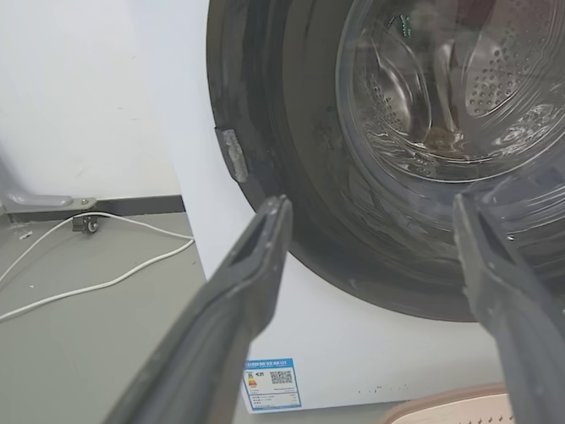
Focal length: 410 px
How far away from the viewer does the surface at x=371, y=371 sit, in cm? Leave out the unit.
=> 56.7
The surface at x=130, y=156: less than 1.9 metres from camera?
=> Yes
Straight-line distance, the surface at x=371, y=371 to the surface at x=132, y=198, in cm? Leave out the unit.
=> 87.6
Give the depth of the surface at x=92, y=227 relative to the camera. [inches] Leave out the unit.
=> 47.9
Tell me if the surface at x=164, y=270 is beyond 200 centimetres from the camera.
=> No
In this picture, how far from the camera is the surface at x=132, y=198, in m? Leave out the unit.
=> 1.227
